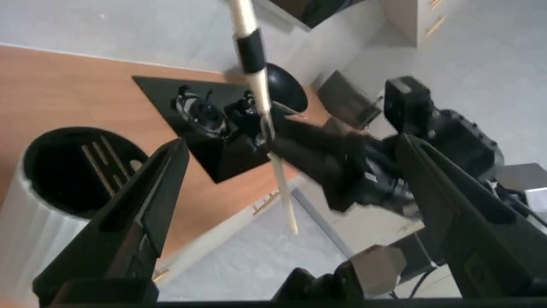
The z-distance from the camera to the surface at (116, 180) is 29.0 centimetres.
